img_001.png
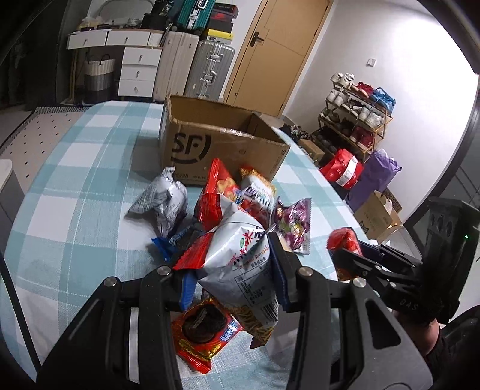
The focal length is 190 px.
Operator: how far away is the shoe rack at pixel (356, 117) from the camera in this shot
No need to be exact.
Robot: 1.39 m
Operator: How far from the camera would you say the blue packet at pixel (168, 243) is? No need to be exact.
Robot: 0.21 m
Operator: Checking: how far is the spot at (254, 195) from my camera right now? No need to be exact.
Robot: 0.28 m
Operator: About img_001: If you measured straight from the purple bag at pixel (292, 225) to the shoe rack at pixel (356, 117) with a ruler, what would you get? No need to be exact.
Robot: 1.72 m
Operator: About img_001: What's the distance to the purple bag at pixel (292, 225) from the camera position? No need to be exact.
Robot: 0.27 m
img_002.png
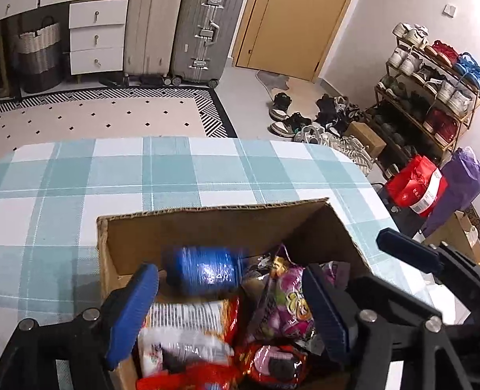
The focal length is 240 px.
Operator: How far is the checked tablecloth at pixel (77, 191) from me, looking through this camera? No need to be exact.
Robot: 0.28 m
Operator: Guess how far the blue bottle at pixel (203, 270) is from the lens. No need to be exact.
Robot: 0.20 m
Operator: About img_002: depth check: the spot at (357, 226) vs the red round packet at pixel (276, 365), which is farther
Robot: the spot at (357, 226)
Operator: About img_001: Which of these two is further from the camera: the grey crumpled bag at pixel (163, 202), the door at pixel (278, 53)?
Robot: the door
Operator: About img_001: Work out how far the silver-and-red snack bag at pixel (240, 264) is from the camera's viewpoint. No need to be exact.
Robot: 0.10 m
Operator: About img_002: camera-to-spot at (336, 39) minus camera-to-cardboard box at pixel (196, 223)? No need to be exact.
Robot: 1.95 m
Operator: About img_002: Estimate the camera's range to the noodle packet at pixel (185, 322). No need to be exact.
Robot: 0.17 m
